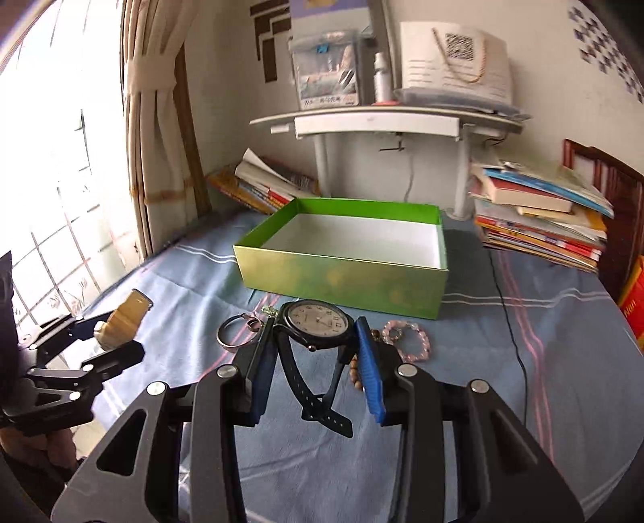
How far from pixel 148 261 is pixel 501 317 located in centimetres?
67.2

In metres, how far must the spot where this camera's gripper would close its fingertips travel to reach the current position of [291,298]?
0.211

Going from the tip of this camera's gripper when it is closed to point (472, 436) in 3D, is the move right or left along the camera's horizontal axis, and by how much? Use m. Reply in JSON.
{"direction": "right", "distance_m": 0.041}

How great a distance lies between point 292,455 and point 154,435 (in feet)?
0.544

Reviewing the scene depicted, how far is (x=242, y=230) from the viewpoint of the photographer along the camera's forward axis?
21.34 inches

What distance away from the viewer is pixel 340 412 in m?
0.191

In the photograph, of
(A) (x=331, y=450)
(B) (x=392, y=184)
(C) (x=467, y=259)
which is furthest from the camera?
(B) (x=392, y=184)

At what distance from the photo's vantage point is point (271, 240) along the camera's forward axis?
0.416 m

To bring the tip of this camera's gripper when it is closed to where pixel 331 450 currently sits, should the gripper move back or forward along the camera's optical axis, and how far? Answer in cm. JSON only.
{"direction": "forward", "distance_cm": 3.1}

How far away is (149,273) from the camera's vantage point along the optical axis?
432 millimetres

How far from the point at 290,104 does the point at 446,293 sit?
1.990 ft

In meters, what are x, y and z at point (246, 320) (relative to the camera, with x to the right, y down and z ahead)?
(-0.093, 0.076, 0.306)

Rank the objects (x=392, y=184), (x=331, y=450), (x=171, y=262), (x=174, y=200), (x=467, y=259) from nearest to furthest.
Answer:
(x=331, y=450)
(x=467, y=259)
(x=171, y=262)
(x=174, y=200)
(x=392, y=184)

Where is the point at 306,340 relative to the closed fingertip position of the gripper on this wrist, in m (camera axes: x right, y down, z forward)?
(-0.006, -0.003, -0.027)

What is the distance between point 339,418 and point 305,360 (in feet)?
0.488

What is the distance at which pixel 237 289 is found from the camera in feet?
1.190

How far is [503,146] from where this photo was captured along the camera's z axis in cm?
38.6

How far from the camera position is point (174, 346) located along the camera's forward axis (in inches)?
10.61

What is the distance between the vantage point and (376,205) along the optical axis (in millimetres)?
427

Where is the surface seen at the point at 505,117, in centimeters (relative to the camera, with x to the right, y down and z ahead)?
(27.2, -21.0, 23.6)

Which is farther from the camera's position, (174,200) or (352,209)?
(174,200)

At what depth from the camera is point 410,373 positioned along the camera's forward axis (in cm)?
7.0

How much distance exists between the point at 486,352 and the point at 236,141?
2.657 feet

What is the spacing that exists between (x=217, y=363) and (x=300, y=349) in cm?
9.7

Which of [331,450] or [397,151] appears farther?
[397,151]

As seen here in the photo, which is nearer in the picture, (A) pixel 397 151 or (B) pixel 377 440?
(B) pixel 377 440

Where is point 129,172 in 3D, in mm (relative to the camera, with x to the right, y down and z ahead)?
(-406, -191, 393)
